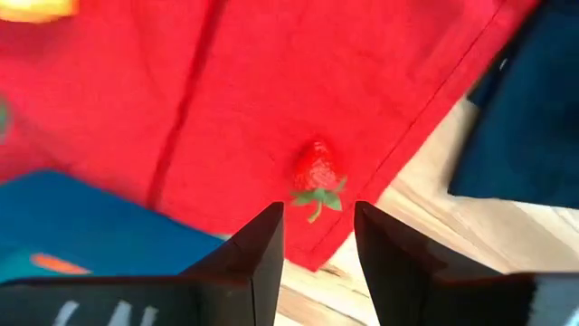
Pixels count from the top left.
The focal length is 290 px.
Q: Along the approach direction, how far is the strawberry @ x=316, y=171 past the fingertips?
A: about 7.2 cm
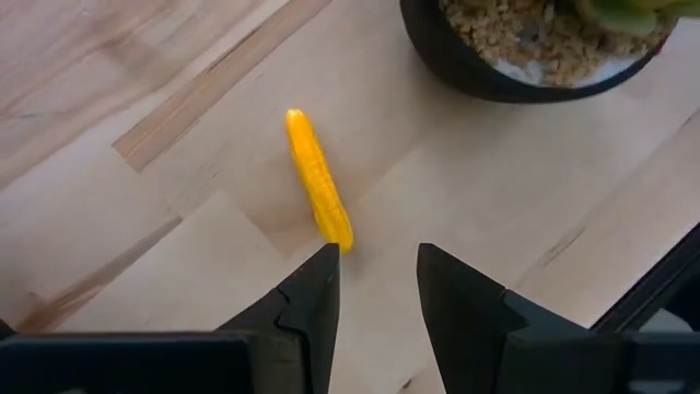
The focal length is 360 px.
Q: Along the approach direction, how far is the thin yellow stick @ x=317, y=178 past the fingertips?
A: about 5.1 cm
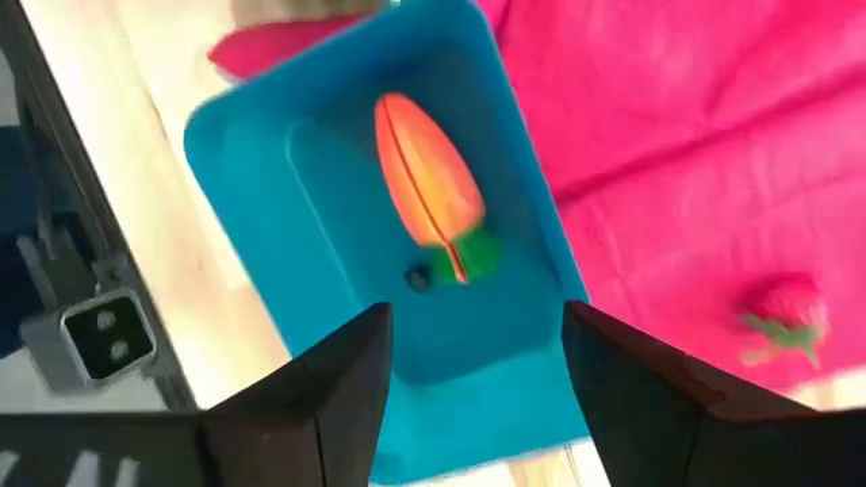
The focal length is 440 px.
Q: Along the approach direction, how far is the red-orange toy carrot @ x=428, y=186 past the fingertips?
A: about 9.4 cm
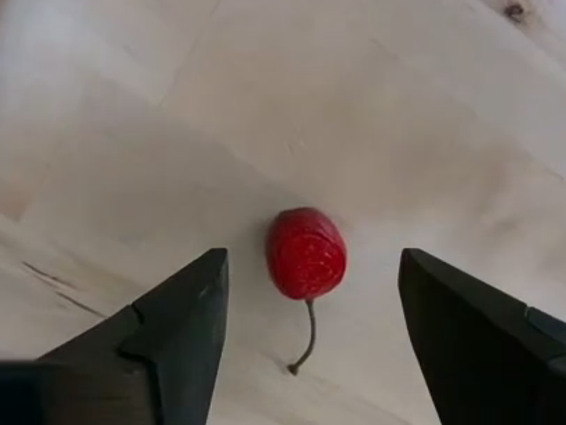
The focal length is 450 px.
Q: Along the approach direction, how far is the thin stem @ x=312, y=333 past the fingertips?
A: about 1.9 cm
